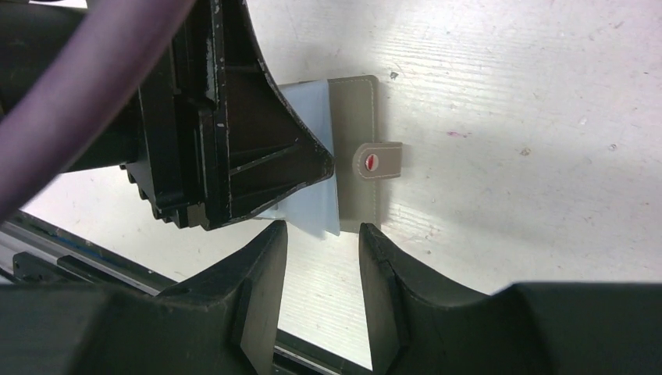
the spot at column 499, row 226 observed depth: 218mm.
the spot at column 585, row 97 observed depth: 189mm.
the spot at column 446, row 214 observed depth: 228mm.
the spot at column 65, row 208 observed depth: 368mm.
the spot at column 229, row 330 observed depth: 61mm.
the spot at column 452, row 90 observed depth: 212mm.
